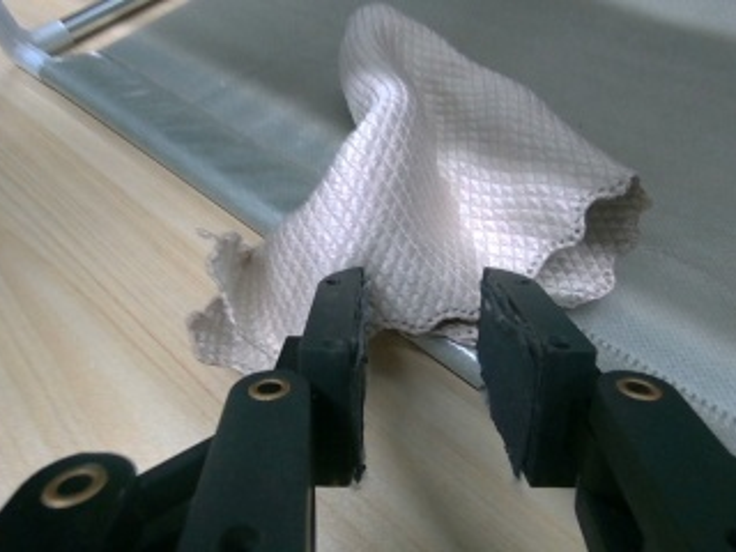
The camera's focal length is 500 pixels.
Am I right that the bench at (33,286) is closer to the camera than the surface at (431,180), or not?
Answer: no
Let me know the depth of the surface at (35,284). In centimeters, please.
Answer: I'd estimate 15.9 cm.
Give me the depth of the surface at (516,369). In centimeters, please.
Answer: The depth is 7.8 cm.
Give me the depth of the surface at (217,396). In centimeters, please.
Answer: 12.9 cm.
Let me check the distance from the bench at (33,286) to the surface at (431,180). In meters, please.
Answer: My estimate is 0.133 m.
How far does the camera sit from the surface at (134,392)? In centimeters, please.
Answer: Its depth is about 13.3 cm.
